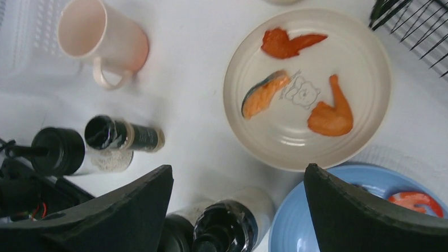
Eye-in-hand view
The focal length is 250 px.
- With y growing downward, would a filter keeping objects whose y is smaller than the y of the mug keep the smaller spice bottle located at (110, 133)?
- no
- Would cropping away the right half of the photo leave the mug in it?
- yes
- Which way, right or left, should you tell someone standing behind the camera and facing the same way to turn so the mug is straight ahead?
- left
